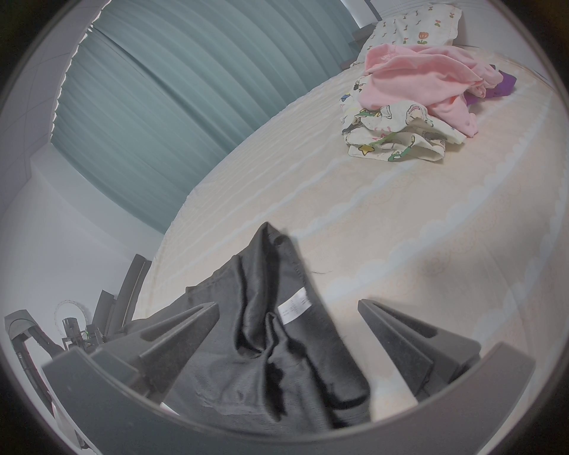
Depth estimate for the surface at (156,236), please. In cm, please. Round it. Digits only.
Answer:
186
What's the straight distance from the surface at (316,326) over to the surface at (341,222)? In cm, please. Round it. Digits only.
Answer:
9
Find which of the surface at (314,256) and the surface at (294,136) lies farther from the camera.
Answer:
surface at (294,136)
Let me know the depth of the surface at (251,168). In cm, please. Round it. Digits only.
Answer:
42
Using depth, how far is the surface at (294,136) from the surface at (257,108)? In cm, please. Round it. Digits only.
Answer:
108
Say which is nearer to the lens: the surface at (316,326) or the surface at (341,222).
Answer:
surface at (316,326)
